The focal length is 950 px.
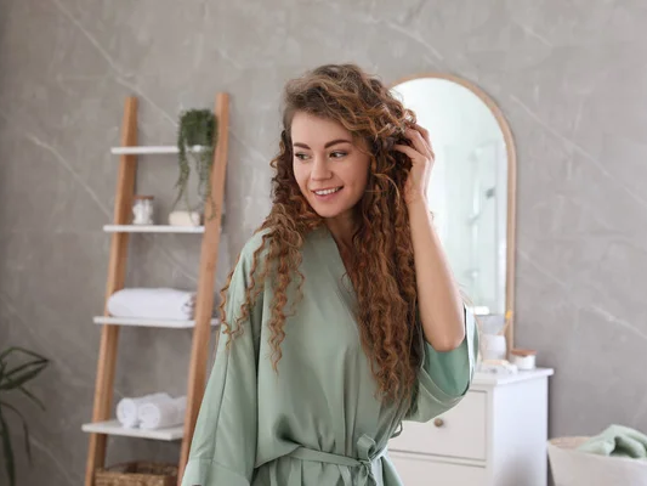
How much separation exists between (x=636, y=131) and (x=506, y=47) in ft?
1.91

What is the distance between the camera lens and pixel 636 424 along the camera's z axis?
3.42 metres

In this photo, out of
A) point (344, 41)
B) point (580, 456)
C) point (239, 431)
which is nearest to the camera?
point (239, 431)

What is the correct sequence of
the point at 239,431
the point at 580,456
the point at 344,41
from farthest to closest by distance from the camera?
1. the point at 344,41
2. the point at 580,456
3. the point at 239,431

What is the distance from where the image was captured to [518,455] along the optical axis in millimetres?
3260

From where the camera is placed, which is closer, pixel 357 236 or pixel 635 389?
pixel 357 236

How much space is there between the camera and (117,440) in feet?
14.0

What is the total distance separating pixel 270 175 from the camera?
4.01 meters

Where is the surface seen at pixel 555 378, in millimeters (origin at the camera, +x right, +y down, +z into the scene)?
(856, 500, 3522)

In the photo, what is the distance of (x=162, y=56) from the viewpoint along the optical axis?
4242 millimetres

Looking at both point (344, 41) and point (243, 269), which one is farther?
point (344, 41)

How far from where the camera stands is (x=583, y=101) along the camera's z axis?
139 inches

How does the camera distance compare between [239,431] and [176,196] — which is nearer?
[239,431]

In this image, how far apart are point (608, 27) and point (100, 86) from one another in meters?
2.24

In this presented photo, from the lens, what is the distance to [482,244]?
3645 millimetres

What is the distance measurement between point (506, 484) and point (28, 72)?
2904mm

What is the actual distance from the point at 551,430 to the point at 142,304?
1.70 meters

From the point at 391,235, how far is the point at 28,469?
3.46m

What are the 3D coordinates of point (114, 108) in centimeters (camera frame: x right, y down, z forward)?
(-95, -61, 433)

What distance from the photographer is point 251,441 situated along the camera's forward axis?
1.44 metres

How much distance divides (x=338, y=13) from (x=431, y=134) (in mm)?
665

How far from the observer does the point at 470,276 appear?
366 centimetres

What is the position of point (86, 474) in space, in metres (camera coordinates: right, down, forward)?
(-1.00, 0.98, 4.02)
